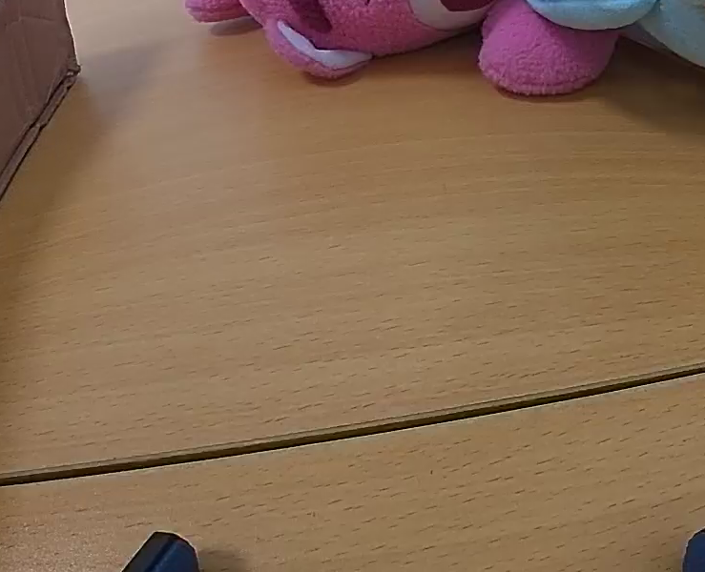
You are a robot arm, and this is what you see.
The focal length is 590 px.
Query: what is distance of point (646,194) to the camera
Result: That's 7.7 inches.
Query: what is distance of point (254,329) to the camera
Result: That's 6.8 inches.
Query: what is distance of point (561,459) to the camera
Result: That's 5.1 inches.
